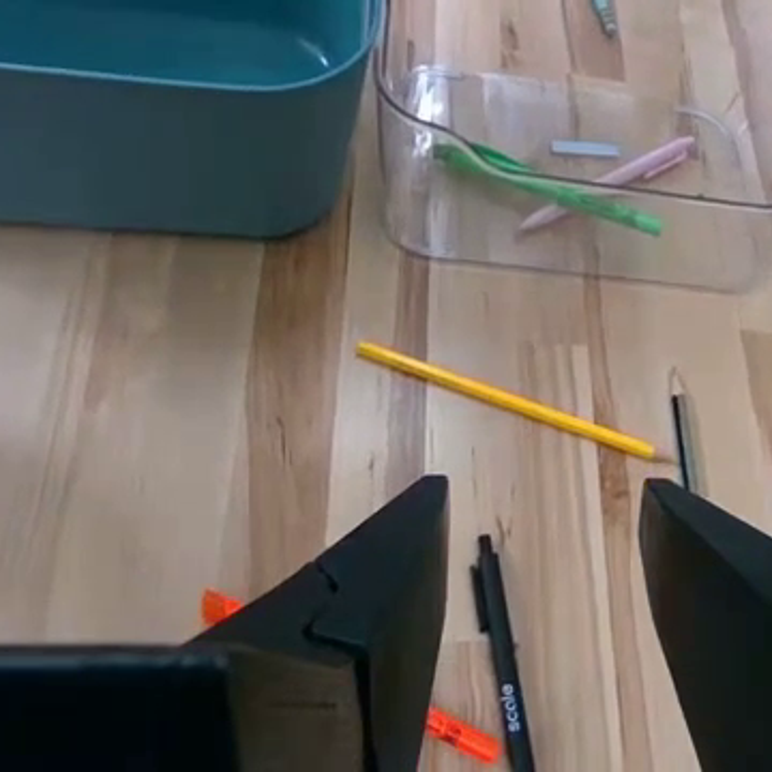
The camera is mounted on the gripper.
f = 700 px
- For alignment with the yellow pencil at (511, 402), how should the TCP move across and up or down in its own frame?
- 0.2 cm to the left and 7.1 cm down
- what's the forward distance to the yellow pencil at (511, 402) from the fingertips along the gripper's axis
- 23.6 cm
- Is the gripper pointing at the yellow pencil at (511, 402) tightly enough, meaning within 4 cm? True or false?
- False
